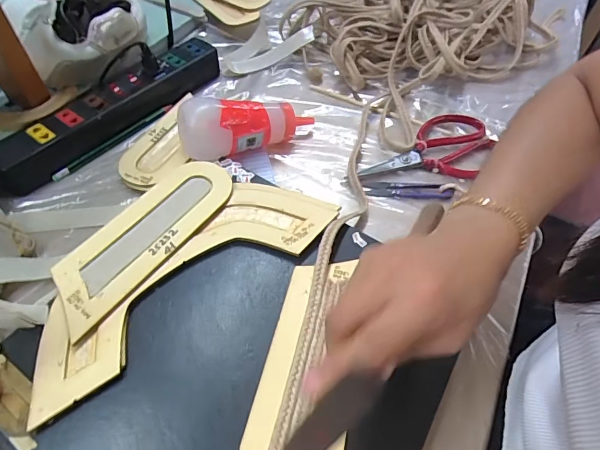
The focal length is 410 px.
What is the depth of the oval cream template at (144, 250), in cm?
38.0
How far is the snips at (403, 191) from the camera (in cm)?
46.4
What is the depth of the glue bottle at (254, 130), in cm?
46.7
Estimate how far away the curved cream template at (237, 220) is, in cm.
35.7
